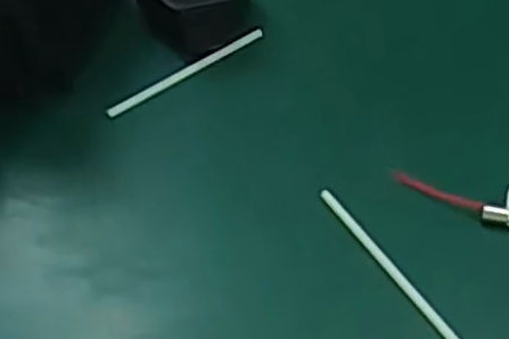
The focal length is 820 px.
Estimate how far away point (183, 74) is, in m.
0.265
